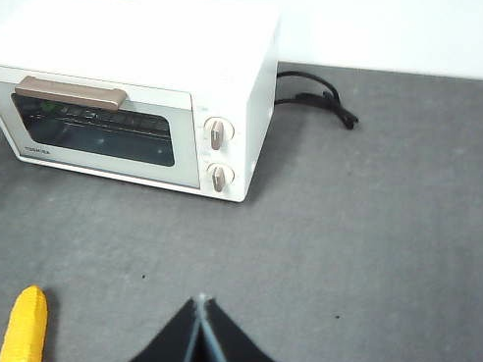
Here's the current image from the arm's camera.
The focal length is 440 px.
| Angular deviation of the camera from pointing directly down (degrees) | 43 degrees |
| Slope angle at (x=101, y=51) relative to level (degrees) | 0 degrees |
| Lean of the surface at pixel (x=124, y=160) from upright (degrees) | 4 degrees |
